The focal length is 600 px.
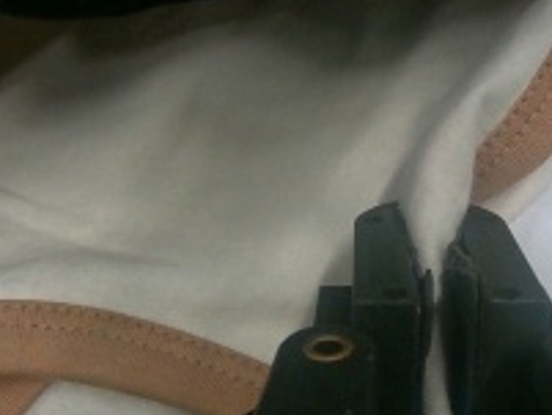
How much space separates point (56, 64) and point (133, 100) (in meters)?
0.02

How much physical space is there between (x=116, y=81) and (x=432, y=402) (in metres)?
0.11

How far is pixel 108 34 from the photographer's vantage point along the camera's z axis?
0.522 feet

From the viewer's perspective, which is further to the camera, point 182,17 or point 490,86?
point 182,17

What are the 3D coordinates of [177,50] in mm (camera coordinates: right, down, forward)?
(-23, -38, 153)

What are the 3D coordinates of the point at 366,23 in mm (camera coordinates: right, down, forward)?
(22, -44, 143)

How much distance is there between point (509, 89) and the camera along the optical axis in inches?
4.18

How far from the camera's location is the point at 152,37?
0.16 metres

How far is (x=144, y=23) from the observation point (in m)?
0.16

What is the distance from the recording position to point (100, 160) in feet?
0.44

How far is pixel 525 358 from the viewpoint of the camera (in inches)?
2.76

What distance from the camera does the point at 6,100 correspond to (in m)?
0.15

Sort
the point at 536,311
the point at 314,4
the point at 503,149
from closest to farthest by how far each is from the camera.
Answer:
the point at 536,311, the point at 503,149, the point at 314,4

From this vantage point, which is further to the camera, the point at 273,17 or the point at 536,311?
the point at 273,17

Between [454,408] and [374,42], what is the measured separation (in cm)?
8.9

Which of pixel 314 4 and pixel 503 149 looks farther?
pixel 314 4

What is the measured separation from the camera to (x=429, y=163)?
10.0 cm

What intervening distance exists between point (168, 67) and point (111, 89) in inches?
0.58

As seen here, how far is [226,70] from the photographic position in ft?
0.47

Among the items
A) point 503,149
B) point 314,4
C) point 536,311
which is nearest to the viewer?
point 536,311

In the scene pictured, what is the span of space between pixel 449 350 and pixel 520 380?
0.01m

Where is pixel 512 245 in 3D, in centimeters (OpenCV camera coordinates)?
(3.5, 0.6, 8.5)

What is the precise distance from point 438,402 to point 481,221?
0.03 meters
